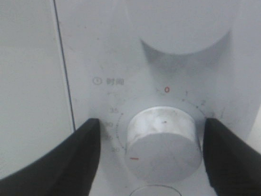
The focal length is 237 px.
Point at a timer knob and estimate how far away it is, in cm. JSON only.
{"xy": [161, 143], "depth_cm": 10.6}
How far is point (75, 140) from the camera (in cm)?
9.1
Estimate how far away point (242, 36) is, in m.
0.10
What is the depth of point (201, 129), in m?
0.12
